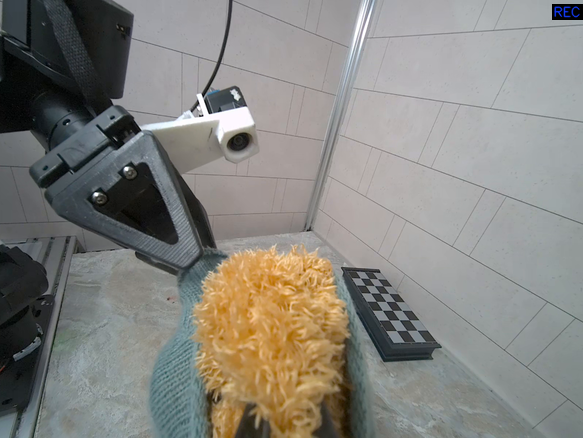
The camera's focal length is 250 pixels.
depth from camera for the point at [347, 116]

830 millimetres

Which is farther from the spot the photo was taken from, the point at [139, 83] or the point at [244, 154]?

The point at [139, 83]

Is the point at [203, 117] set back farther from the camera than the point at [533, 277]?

No

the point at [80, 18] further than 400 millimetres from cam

No

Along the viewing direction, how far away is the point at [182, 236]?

136 millimetres

